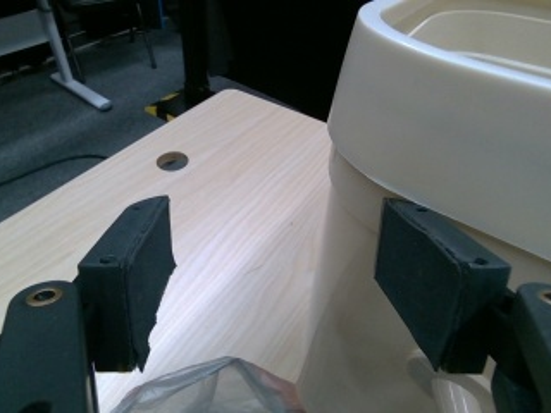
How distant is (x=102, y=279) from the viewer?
0.07 meters

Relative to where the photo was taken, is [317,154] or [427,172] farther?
[317,154]

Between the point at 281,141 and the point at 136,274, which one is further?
the point at 281,141

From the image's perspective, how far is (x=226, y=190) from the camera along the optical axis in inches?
21.02

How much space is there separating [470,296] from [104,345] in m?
0.07

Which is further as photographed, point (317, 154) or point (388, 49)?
point (317, 154)

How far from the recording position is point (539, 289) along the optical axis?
0.07 m

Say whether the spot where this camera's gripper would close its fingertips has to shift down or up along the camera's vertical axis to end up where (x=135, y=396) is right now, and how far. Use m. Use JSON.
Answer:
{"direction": "down", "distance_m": 0.125}

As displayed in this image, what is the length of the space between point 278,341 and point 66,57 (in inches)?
83.59

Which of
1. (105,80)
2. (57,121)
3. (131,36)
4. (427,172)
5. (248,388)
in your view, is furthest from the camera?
(131,36)

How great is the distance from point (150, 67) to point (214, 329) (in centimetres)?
213.8

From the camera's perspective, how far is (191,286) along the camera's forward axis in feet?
1.36

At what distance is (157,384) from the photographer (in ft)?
0.84

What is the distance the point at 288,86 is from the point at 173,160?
1.13m

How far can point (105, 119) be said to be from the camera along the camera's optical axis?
68.68 inches

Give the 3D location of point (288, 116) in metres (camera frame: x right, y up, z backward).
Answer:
(0.022, 0.166, -0.692)

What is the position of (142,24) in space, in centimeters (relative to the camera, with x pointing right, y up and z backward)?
(-82.2, 111.9, -222.9)

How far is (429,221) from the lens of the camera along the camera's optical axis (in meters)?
0.09

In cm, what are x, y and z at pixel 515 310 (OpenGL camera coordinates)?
(4.2, -1.8, -6.8)

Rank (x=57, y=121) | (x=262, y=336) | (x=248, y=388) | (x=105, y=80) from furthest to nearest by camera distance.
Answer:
(x=105, y=80) → (x=57, y=121) → (x=262, y=336) → (x=248, y=388)

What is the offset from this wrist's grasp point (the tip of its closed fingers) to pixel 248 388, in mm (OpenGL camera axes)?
(-21, -131, -169)

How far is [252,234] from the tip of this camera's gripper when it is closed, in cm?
36.6

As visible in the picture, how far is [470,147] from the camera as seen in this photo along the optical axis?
8.8 centimetres

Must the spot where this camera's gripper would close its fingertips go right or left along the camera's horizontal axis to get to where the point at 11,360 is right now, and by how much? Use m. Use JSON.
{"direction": "left", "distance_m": 0.038}

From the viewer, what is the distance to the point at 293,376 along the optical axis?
355 mm

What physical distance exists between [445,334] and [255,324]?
1.090 ft

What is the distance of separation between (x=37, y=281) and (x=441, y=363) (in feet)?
1.46
